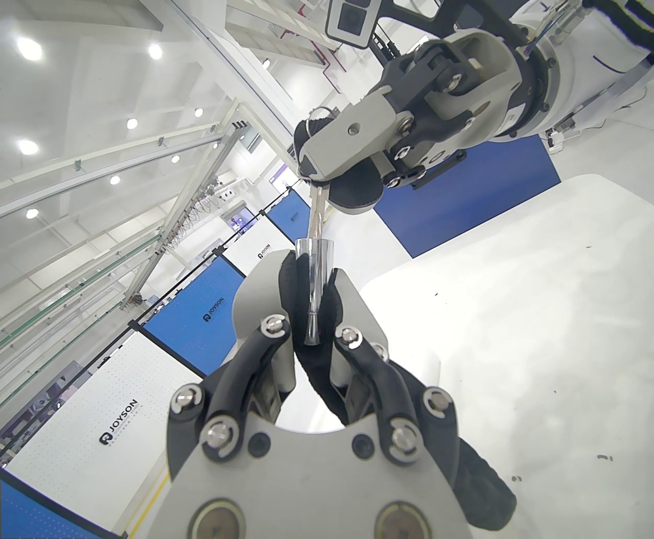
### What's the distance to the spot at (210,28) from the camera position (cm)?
Close to 371.9 cm.

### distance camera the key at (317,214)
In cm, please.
12.4 cm, roughly.

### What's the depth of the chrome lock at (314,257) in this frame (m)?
Depth: 0.112 m.

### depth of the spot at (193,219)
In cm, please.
630.7 cm, roughly.

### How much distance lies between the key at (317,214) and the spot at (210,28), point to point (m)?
That's roughly 5.641 m.

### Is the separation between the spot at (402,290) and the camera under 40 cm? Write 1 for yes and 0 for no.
0

